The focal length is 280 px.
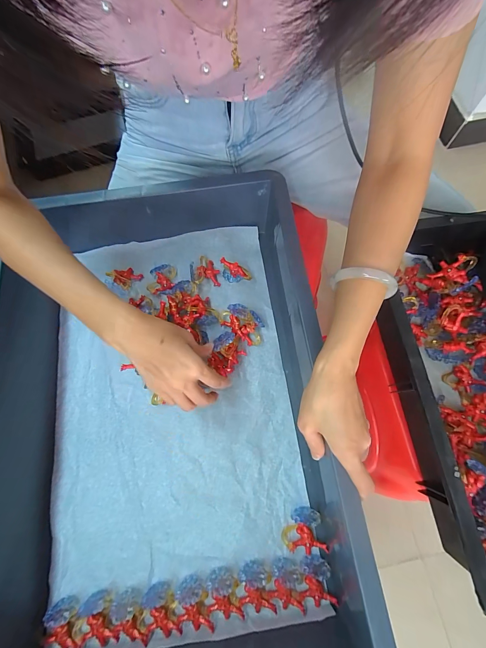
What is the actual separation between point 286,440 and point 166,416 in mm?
181

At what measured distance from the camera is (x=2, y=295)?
37.1 cm

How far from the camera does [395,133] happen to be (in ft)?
0.847

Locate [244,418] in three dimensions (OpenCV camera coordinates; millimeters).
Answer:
(2, 141, 421)

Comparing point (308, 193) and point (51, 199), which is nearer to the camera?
point (51, 199)

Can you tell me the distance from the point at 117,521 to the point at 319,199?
0.572 m

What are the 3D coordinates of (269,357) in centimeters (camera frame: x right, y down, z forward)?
(4.1, 5.3, 44.6)

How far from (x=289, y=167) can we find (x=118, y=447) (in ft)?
1.669

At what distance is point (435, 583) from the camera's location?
749 mm

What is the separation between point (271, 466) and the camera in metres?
0.401

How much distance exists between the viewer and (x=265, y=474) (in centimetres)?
39.8

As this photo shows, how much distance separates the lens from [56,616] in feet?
1.099

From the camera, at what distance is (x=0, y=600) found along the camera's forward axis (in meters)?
0.314

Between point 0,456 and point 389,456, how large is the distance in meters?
0.526

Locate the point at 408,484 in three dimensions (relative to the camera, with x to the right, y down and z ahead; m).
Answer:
(0.234, 0.226, 0.396)

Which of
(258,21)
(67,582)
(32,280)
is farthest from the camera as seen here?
(67,582)

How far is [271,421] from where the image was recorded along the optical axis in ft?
1.375

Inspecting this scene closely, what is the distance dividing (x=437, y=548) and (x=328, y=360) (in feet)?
2.764

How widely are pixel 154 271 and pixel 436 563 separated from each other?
1025 millimetres

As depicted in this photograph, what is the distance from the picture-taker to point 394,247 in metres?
0.277

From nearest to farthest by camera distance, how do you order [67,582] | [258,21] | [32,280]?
1. [258,21]
2. [32,280]
3. [67,582]

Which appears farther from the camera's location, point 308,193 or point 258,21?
point 308,193

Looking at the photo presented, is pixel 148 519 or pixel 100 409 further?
pixel 100 409
